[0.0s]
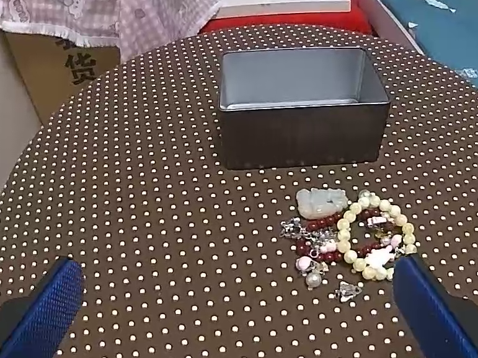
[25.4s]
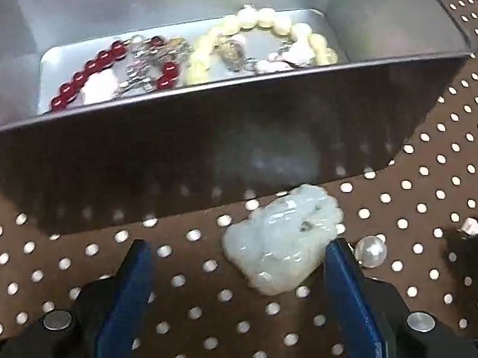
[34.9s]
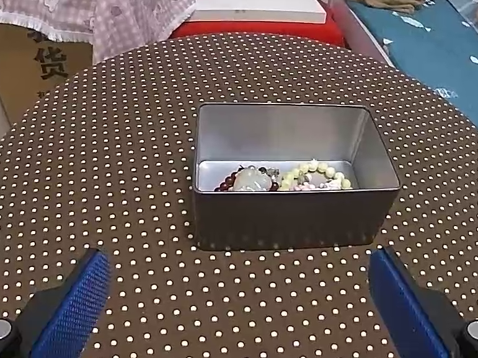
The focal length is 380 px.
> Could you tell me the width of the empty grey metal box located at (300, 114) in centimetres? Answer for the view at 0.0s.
approx. 14.4cm
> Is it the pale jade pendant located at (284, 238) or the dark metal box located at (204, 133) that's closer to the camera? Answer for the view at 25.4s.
the dark metal box
